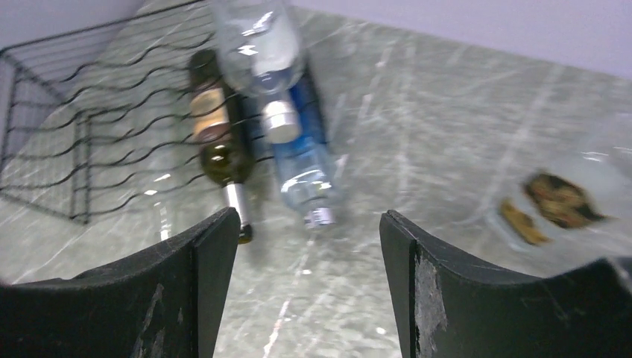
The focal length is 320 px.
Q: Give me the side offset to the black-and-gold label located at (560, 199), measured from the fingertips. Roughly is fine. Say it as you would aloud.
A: Nine inches to the right.
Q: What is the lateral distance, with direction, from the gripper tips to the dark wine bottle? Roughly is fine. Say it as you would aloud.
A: Five inches to the left.
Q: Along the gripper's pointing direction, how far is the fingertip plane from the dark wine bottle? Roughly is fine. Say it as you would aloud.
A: Eight inches.
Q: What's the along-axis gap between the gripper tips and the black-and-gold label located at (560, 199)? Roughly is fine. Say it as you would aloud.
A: Four inches.
